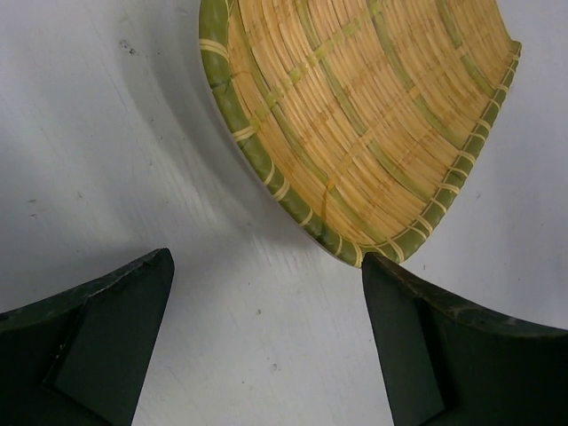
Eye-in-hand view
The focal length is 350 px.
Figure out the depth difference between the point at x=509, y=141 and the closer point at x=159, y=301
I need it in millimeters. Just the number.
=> 159
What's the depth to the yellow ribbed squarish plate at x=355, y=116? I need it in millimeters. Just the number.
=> 191
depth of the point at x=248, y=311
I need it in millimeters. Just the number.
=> 178
